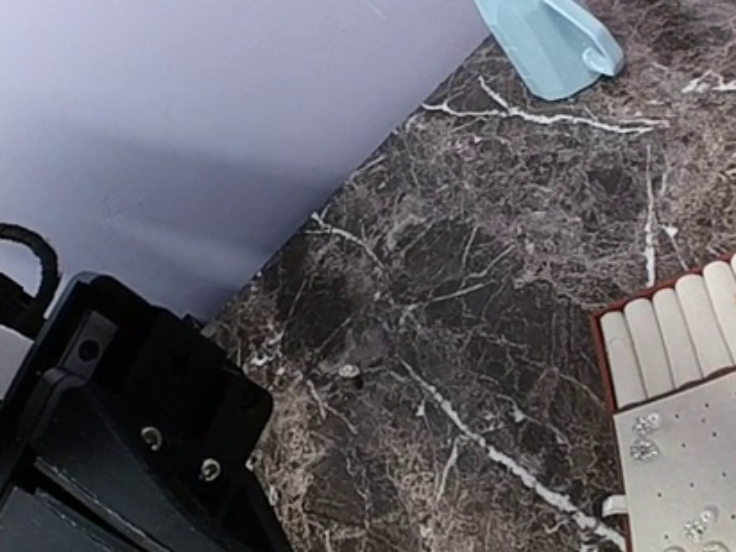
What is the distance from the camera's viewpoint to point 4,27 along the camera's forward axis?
1.557 feet

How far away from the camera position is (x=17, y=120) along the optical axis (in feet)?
1.69

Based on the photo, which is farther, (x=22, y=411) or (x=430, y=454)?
(x=430, y=454)

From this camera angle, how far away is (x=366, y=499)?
0.36m

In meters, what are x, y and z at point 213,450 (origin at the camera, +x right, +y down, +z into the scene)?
(-0.040, 0.046, 0.152)

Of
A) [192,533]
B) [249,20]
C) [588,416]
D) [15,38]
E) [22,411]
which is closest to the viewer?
[192,533]

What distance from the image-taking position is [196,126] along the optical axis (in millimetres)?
588

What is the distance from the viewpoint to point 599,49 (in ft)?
1.37

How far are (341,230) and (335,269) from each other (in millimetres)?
52

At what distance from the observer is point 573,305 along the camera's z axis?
34.9 centimetres

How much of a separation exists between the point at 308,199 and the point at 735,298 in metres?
0.48

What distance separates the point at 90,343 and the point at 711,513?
231 mm

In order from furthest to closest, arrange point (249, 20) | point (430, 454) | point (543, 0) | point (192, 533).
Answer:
point (249, 20) > point (543, 0) > point (430, 454) > point (192, 533)

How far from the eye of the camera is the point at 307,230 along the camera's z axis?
0.62 m

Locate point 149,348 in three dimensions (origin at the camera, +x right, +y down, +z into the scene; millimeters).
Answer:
(-59, 19, 157)

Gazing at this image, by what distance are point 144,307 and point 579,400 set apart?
0.779ft

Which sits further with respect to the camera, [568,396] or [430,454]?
[430,454]

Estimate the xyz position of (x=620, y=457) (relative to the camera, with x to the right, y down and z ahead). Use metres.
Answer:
(0.114, 0.078, 0.249)

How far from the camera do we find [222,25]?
55.9 cm

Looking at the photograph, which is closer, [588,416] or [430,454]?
[588,416]

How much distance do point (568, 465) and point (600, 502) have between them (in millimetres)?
29

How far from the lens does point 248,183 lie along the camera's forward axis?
63.2 centimetres

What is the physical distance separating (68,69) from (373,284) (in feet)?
1.16
